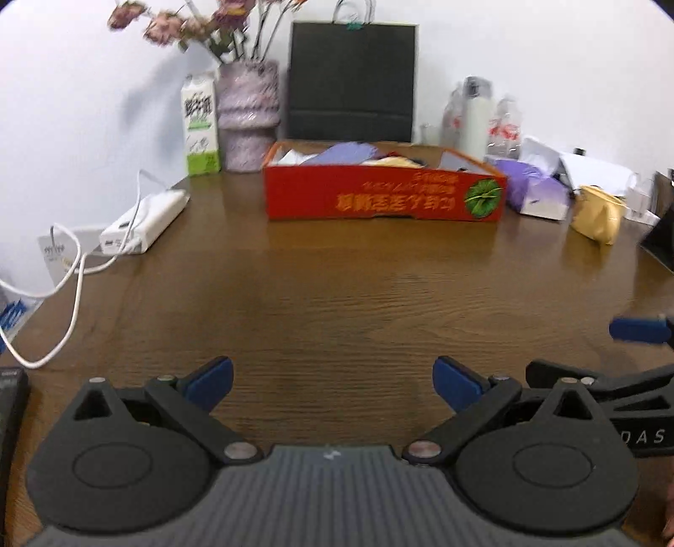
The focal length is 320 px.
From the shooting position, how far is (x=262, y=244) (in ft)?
1.074

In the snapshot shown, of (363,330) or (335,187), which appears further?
(335,187)

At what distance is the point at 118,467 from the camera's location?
44mm

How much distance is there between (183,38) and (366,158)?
425 mm

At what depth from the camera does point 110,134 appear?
2.065 ft

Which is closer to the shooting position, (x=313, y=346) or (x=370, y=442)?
(x=370, y=442)

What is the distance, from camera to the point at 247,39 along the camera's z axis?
0.442 metres

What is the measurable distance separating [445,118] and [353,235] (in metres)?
0.515

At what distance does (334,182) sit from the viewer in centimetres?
35.6

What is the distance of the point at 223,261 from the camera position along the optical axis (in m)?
0.298

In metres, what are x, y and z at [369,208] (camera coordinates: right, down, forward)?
(0.043, -0.091, 0.380)

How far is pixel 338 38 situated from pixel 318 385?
2.009 feet

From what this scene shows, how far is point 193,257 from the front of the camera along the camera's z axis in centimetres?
30.3

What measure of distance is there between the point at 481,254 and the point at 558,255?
130 mm

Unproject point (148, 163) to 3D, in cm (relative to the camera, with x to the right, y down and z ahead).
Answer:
(-49.4, -31.7, 68.9)

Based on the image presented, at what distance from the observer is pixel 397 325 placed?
0.733 ft

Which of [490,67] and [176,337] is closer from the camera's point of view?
[176,337]
